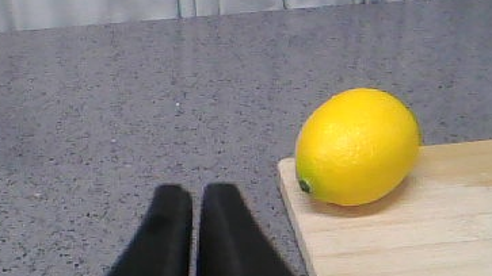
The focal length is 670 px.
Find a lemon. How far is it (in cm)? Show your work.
Position in the image: (357, 144)
Opposite edges: (296, 146), (419, 146)
Size in pixels = 419 - 296 = 123 px
Real size ≈ 7.6 cm
Distance = focal length × real size / size in pixels = 670 × 7.6 / 123 = 41.4 cm
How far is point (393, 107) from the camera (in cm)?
41.7
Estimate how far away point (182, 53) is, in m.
0.685
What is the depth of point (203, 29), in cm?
73.8
